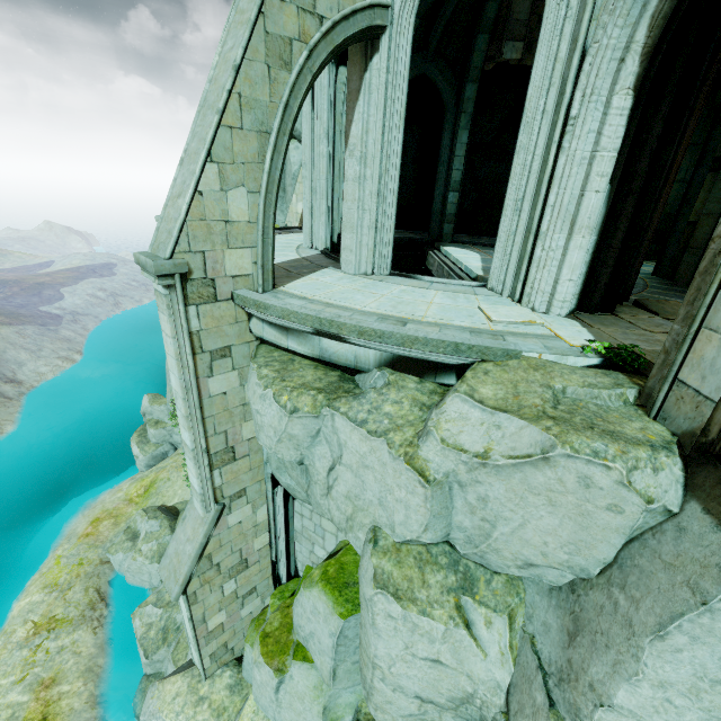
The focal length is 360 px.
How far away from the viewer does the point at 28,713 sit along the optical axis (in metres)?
12.0

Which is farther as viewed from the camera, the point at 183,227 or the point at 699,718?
the point at 183,227

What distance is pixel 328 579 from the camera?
6.29 m

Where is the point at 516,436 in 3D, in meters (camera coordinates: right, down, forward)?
(1.44, 0.70, 3.32)

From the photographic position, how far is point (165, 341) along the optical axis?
19.6ft

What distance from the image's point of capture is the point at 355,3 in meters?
5.73

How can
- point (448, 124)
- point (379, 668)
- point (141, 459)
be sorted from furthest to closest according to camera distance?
point (141, 459) > point (448, 124) > point (379, 668)

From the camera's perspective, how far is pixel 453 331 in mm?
5055

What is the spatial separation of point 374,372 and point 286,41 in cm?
496

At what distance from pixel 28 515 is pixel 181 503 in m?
13.4

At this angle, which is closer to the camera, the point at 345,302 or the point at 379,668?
the point at 379,668

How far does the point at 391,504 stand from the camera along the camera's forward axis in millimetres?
4098

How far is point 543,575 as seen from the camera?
11.6 ft

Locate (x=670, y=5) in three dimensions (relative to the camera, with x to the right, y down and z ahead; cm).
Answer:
(363, -416, 422)

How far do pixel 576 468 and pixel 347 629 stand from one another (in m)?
5.25

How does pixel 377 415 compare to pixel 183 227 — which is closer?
pixel 377 415

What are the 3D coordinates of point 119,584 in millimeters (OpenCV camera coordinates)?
(-11196, 10410, 16781)

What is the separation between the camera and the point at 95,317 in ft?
149

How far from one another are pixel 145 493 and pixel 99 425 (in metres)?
13.5

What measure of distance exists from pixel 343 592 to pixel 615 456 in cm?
521

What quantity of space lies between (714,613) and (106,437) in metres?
35.8

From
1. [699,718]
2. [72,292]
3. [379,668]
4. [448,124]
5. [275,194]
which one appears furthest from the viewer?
[72,292]

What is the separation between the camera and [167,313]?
5.50 meters
